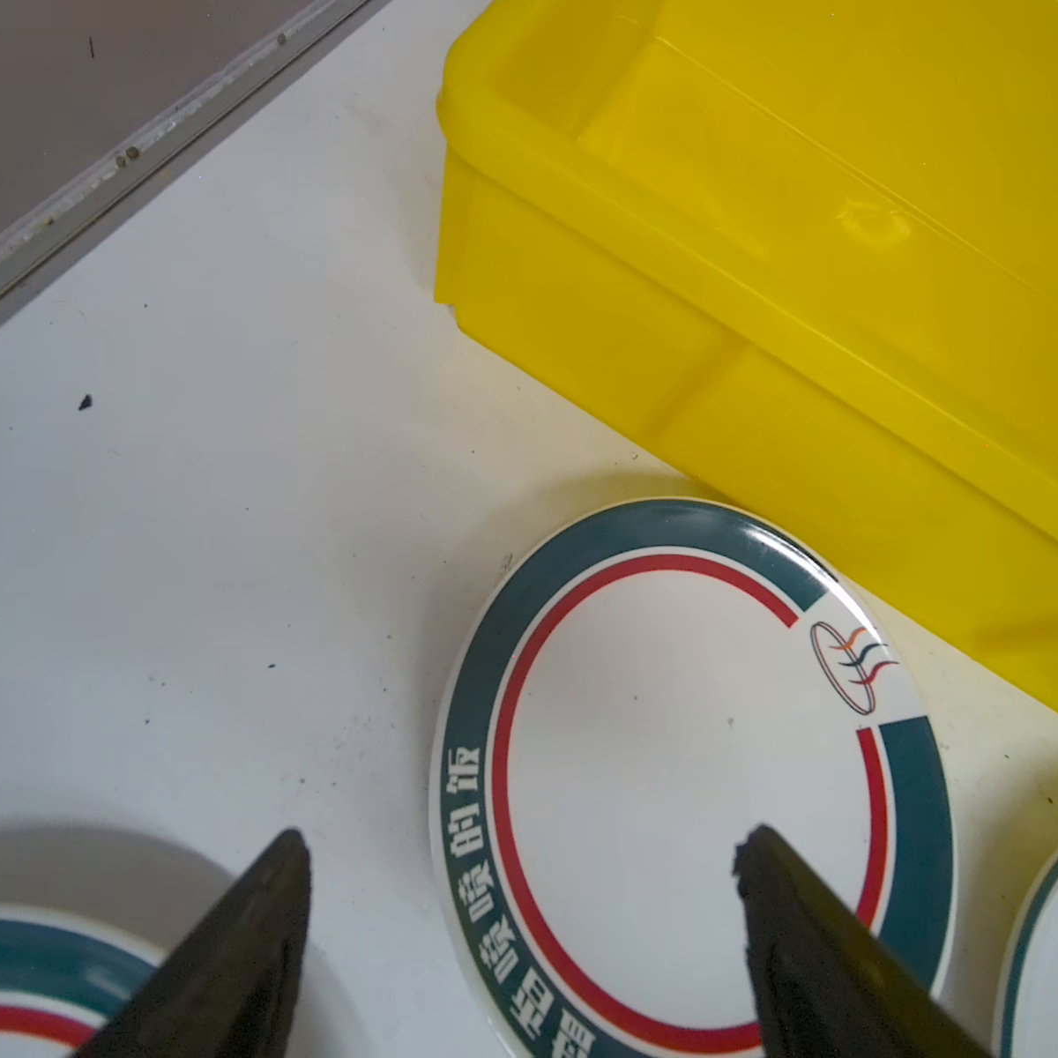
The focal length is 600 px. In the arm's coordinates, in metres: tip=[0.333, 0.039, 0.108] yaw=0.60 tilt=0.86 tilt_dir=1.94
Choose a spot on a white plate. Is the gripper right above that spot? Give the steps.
White plate: pixel (685, 696)
Going straight down, the gripper lands at: (440, 817)
Error right in the picture ≈ 0.090 m
Error up in the picture ≈ 0.034 m
Picture right, in the arm's axes = (cos(yaw), sin(yaw)) = (cos(0.60), sin(0.60)) = (0.825, 0.565)
Picture up, in the arm's axes = (-sin(yaw), cos(yaw)) = (-0.565, 0.825)
Move = error right × picture right + error up × picture up = 0.090 × (0.825, 0.565) + 0.034 × (-0.565, 0.825) = (0.055, 0.079) m
Goal = tip + move = (0.333, 0.039) + (0.055, 0.079) = (0.388, 0.118) m
Distance to move = √(0.055² + 0.079²) = 0.096 m
Lined up (within 0.02 m)? 0.096 ≥ 0.02, so no
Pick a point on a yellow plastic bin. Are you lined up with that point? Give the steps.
Yellow plastic bin: pixel (914, 262)
Going straight down, the gripper lands at: (440, 817)
Error right in the picture ≈ 0.244 m
Error up in the picture ≈ 0.244 m
Picture right, in the arm's axes = (cos(yaw), sin(yaw)) = (cos(0.60), sin(0.60)) = (0.825, 0.565)
Picture up, in the arm's axes = (-sin(yaw), cos(yaw)) = (-0.565, 0.825)
Move = error right × picture right + error up × picture up = 0.244 × (0.825, 0.565) + 0.244 × (-0.565, 0.825) = (0.063, 0.339) m
Goal = tip + move = (0.333, 0.039) + (0.063, 0.339) = (0.396, 0.378) m
Distance to move = √(0.063² + 0.339²) = 0.345 m
Lined up (within 0.02 m)? 0.345 ≥ 0.02, so no
